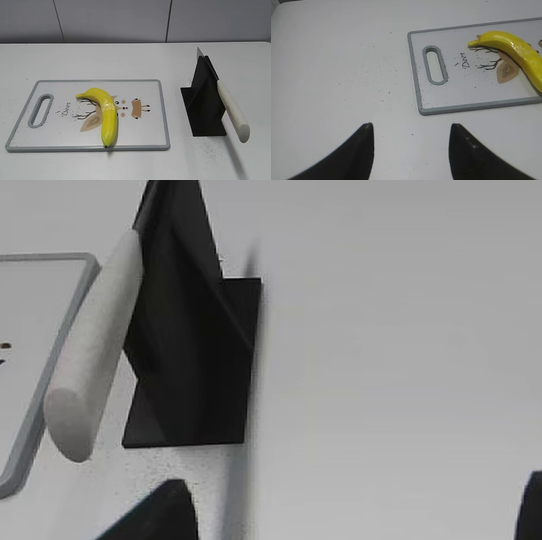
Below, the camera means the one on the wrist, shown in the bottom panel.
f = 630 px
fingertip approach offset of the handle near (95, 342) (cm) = 15.9
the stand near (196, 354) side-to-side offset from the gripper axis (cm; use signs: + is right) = -10.0
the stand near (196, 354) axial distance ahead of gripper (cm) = 28.6
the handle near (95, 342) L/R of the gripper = left
